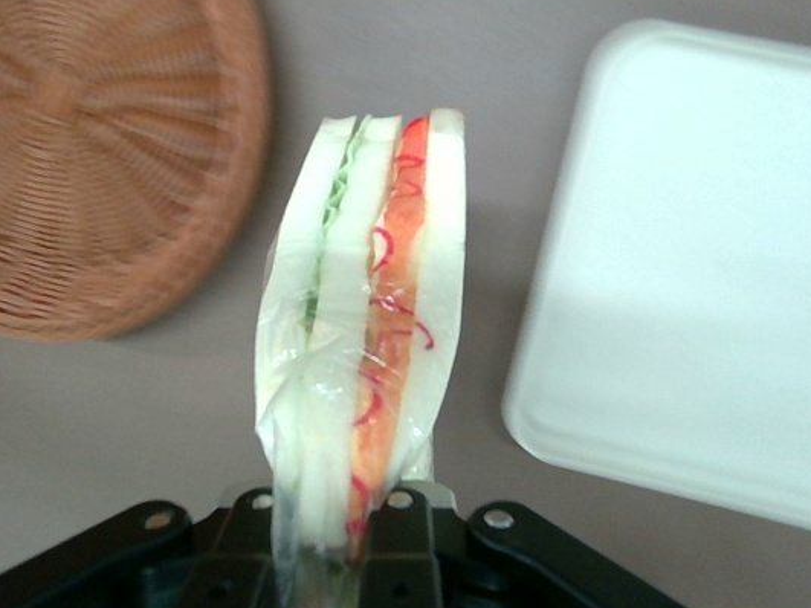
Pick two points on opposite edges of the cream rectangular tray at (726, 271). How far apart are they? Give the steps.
Actual size ≈ 27.6 cm
Opposite edges: (683, 497), (798, 46)
Apparent size = √((798 - 683)² + (497 - 46)²) = 465 px
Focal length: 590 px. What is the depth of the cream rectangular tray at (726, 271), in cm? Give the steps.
Depth = focal length · actual size / apparent size = 590 · 27.6 / 465 = 35.0 cm
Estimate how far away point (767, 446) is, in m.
0.362
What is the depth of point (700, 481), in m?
0.371
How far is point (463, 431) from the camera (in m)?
0.388
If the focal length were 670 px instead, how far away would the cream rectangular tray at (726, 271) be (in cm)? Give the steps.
Depth = focal length · actual size / apparent size = 670 · 27.6 / 465 = 39.8 cm
